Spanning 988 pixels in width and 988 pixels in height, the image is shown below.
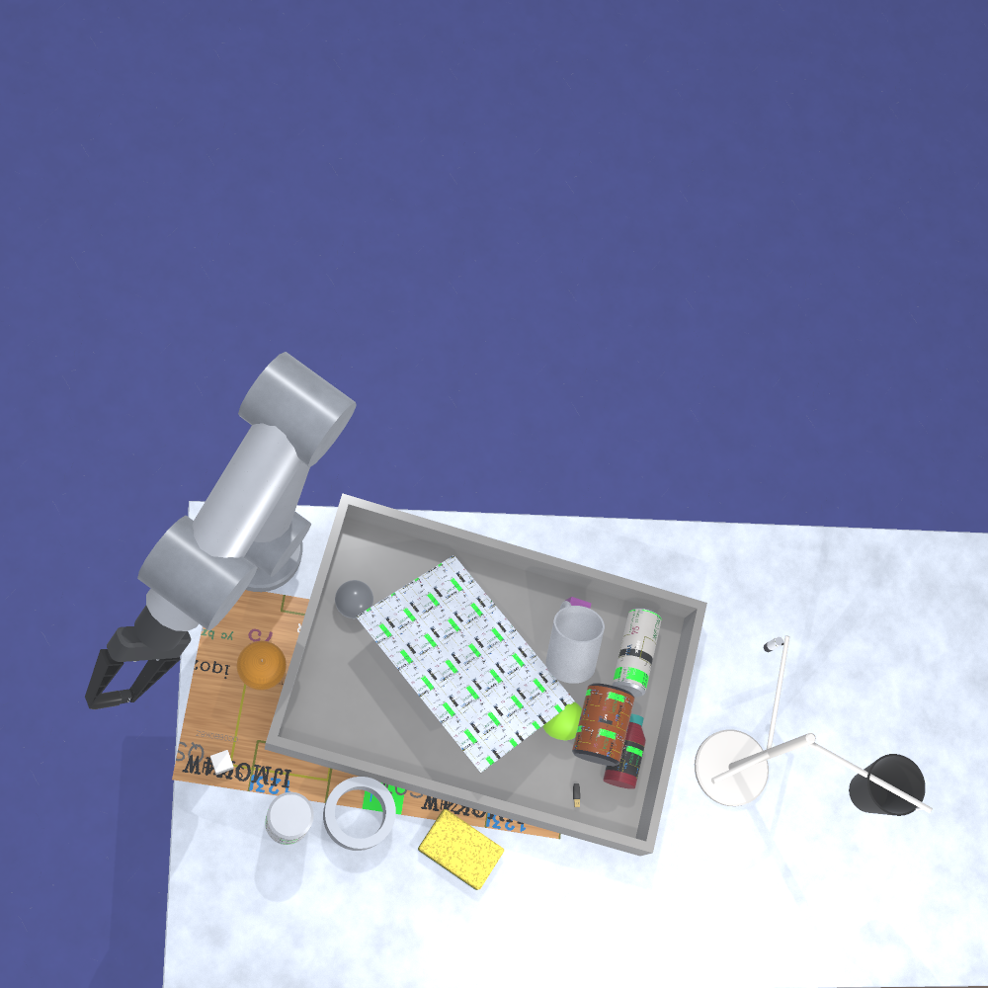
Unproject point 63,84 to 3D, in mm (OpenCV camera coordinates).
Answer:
(-965, -918, 3401)

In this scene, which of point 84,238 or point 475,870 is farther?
point 84,238

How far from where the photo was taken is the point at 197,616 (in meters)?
1.87

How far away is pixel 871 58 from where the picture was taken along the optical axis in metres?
3.79

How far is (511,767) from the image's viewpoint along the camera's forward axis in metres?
2.34

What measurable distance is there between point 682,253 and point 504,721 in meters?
1.62

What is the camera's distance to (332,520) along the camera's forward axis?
2.41 metres

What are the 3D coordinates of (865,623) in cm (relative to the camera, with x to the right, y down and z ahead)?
(61.7, 21.5, 251.5)

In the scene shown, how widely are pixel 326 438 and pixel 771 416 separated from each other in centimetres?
179.3

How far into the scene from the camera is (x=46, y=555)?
10.142 feet

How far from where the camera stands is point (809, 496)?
3415 mm

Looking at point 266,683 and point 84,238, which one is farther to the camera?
point 84,238

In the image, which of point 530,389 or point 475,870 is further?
point 530,389

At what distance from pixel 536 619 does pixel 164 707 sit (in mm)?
987

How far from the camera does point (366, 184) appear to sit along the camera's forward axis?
3.46m

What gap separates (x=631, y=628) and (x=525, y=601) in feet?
0.58

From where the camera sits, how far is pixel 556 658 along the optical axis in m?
2.31
